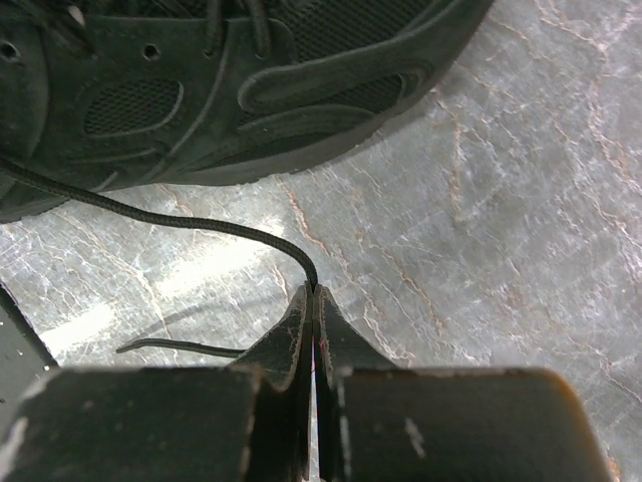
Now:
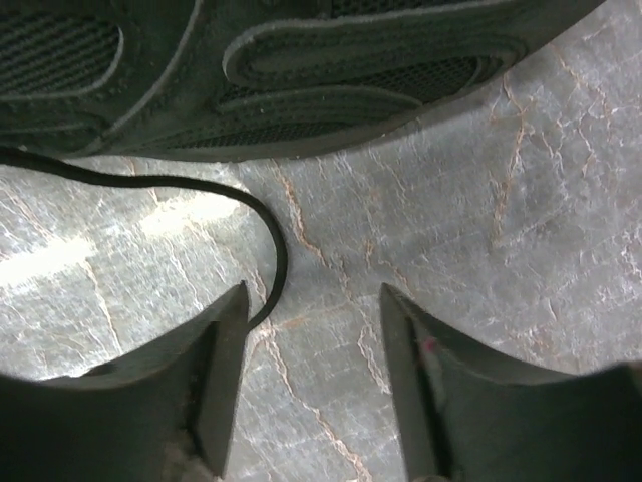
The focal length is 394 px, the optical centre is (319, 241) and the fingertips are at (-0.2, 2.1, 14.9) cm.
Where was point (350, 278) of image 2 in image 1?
[349, 262]
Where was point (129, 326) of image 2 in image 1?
[180, 327]
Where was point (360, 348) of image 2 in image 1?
[366, 321]
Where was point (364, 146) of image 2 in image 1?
[343, 157]
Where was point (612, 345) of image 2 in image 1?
[571, 291]
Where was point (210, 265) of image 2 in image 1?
[239, 266]
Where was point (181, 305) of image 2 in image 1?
[219, 303]
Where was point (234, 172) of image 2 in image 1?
[250, 191]
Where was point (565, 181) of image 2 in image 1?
[499, 163]
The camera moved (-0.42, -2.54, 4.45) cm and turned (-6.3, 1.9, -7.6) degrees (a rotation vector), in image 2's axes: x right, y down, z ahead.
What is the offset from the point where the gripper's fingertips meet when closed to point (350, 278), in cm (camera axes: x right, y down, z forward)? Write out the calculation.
Same point in image 1: (349, 262)
Lens distortion: small
Without the rotation = (349, 262) rotated by (6.3, -1.9, 7.6) degrees = (336, 222)
Disparity in y = 222 - 278 = -56 px
Pixels from centre = 222 - 241 = -19 px
Depth = (focal length * move down - pixels from centre * move ahead) / disparity = (394 * (-2.54) - (-19) * 4.45) / (-56) = (-1000.76 - (-84.55)) / (-56) = -916.21 / (-56) = 16.4 cm
Right of the camera = (x - centre x) * depth / focal length = (350 - 319) * 16.4 / 394 = 1.3 cm
Down from the camera = (y - centre y) * depth / focal length = (278 - 241) * 16.4 / 394 = 1.5 cm
Offset = (right, down, depth) - fingertips = (1.3, 1.5, 16.4) - (-0.2, 2.1, 14.9) = (1.5, -0.6, 1.5) cm
Between the fingers? maybe
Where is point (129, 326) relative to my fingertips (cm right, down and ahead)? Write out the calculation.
Same point in image 1: (180, 327)
Lens distortion: small
Without the rotation = (180, 327) rotated by (6.3, -1.9, 7.6) degrees = (160, 264)
Disparity in y = 264 - 326 = -62 px
Pixels from centre = 264 - 241 = 23 px
Depth = (focal length * move down - pixels from centre * move ahead) / disparity = (394 * (-2.54) - 23 * 4.45) / (-62) = (-1000.76 - 102.35) / (-62) = -1103.11 / (-62) = 17.8 cm
Right of the camera = (x - centre x) * depth / focal length = (129 - 319) * 17.8 / 394 = -8.6 cm
Down from the camera = (y - centre y) * depth / focal length = (326 - 241) * 17.8 / 394 = 3.8 cm
Offset = (right, down, depth) - fingertips = (-8.6, 3.8, 17.8) - (-0.2, 2.1, 14.9) = (-8.4, 1.7, 2.9) cm
Between the fingers? no
